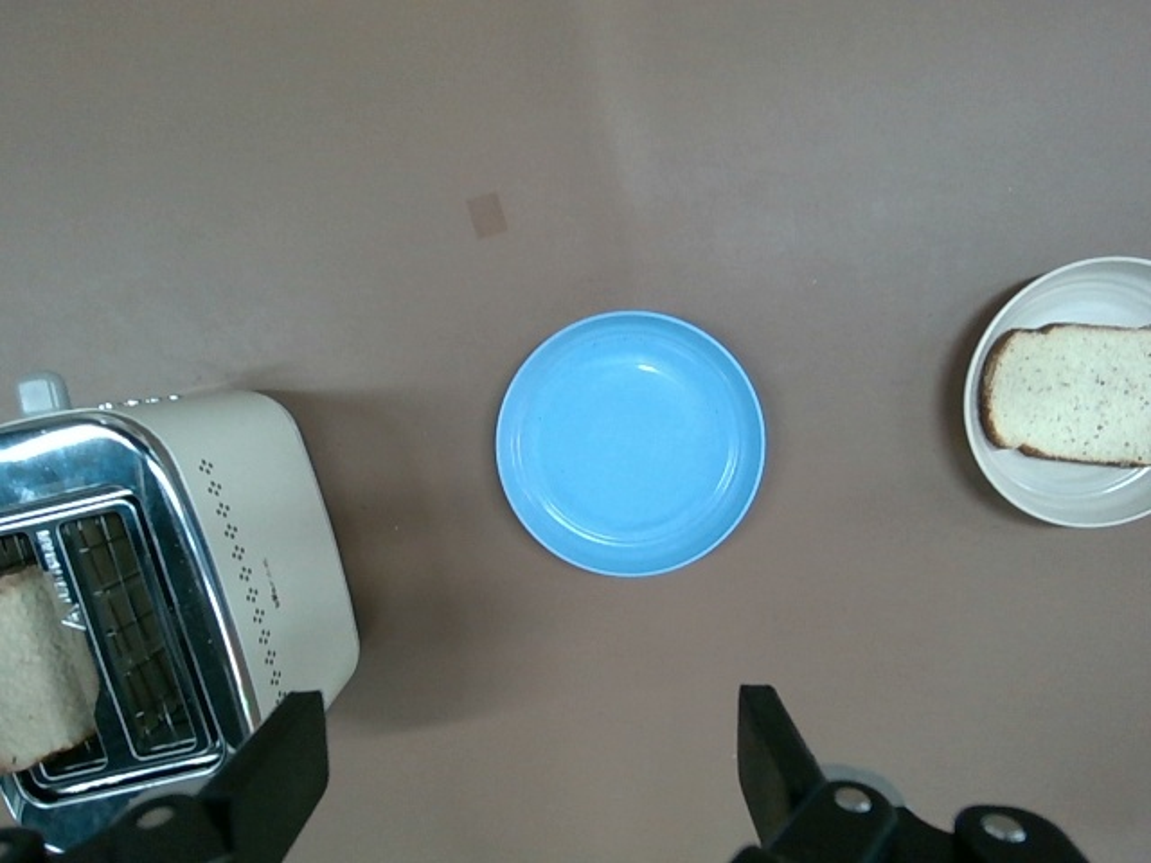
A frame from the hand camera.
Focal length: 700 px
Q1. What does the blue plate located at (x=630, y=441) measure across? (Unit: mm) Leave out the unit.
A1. 201

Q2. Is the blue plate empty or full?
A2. Empty

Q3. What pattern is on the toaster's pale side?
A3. A line of small dark dot clusters

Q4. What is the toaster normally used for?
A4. It is used to brown slices of bread with heat.

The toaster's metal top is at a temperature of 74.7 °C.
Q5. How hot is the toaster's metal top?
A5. The toaster's metal top is at 74.7 °C.

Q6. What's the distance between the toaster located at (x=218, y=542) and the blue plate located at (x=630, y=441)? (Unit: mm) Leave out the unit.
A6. 286

